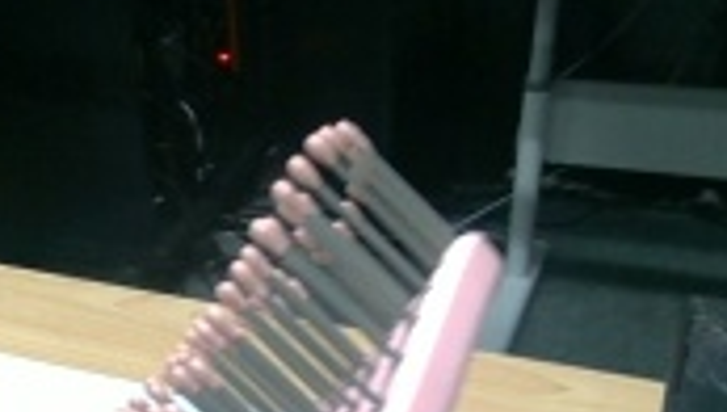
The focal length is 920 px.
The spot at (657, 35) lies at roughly 1.63 meters from the camera.
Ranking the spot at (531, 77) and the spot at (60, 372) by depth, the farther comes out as the spot at (531, 77).
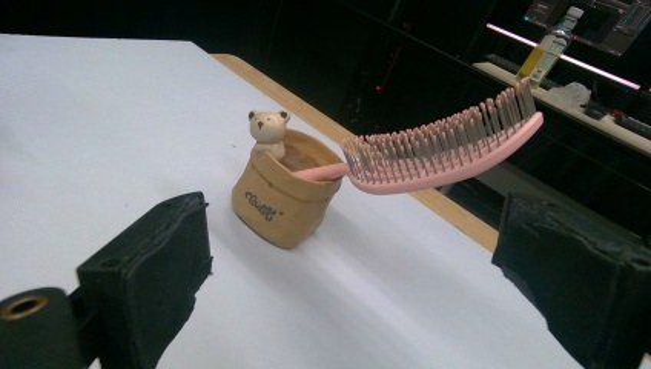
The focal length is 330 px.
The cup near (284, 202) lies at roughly 0.26 meters from the camera.
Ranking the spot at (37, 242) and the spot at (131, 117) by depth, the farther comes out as the spot at (131, 117).
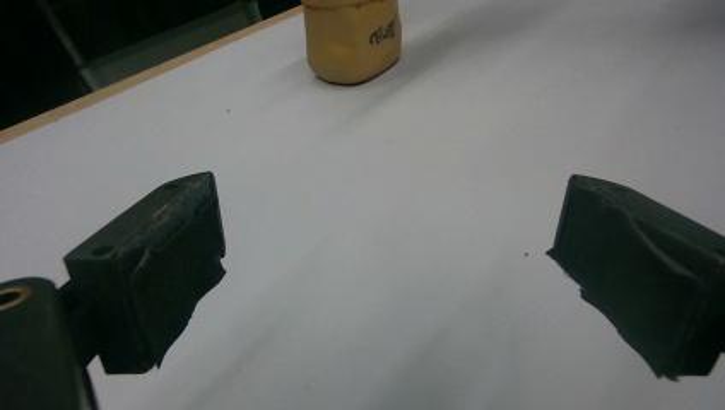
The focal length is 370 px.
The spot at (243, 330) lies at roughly 0.16 meters from the camera.
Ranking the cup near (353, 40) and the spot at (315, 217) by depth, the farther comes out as the cup near (353, 40).
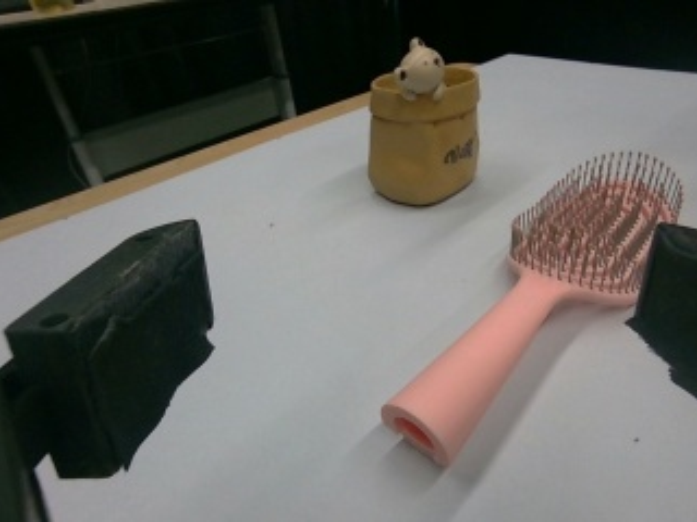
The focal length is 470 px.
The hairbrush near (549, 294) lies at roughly 0.21 meters from the camera.
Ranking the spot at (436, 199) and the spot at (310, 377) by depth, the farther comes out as the spot at (436, 199).
